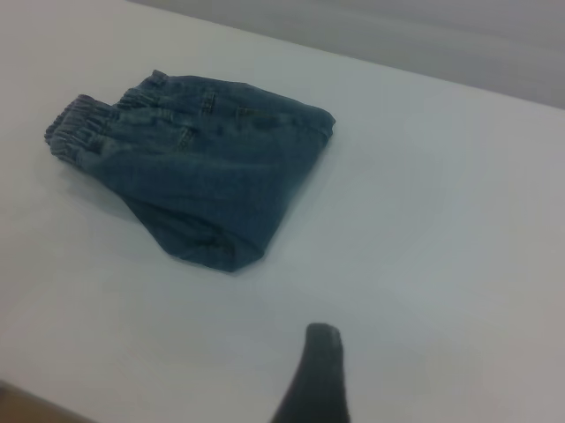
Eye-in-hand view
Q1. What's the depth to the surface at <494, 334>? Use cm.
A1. Approx. 49.5 centimeters.

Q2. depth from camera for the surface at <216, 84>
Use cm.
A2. Approx. 66.9 centimeters.

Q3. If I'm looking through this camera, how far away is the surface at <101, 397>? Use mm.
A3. Approx. 451 millimeters.

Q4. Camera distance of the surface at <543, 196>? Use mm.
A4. Approx. 608 millimeters.

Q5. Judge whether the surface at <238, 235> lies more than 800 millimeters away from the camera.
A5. No.

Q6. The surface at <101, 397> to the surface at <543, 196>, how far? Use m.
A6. Approx. 0.503 meters.

